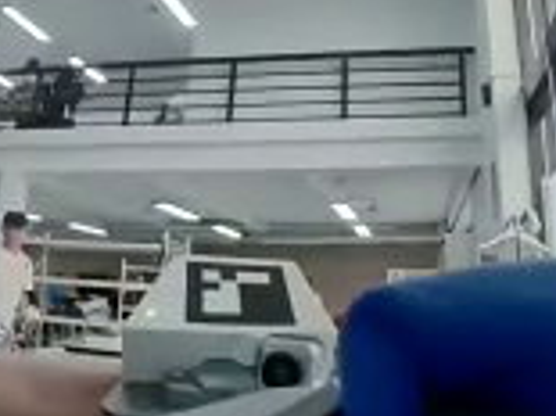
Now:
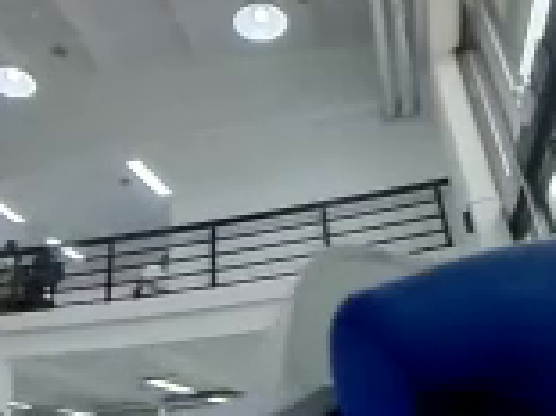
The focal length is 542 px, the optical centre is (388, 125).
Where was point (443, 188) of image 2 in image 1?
[467, 56]
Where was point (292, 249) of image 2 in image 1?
[309, 94]
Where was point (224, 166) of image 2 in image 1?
[251, 4]
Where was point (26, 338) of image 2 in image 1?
[43, 155]
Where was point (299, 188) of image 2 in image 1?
[324, 35]
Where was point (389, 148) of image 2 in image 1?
[419, 7]
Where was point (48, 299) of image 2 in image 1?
[67, 117]
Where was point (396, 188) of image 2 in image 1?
[420, 49]
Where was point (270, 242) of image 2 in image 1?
[289, 84]
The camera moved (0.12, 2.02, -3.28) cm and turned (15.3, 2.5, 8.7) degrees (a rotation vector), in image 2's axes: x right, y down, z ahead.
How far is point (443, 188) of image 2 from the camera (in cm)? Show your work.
Match in image 1: (467, 56)
Lens distortion: small
Corrected for the turn = (467, 56) rotated by (-15.3, -2.5, -8.7) degrees = (443, 192)
Shift in y = 192 - 188 = 4 px, too small to triangulate
Depth ≈ 578.2 cm
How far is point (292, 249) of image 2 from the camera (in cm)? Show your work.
Match in image 1: (309, 94)
Lens distortion: small
Corrected for the turn = (309, 94) rotated by (-15.3, -2.5, -8.7) degrees = (290, 255)
Shift in y = 255 - 249 = 6 px, too small to triangulate
Depth ≈ 557.7 cm
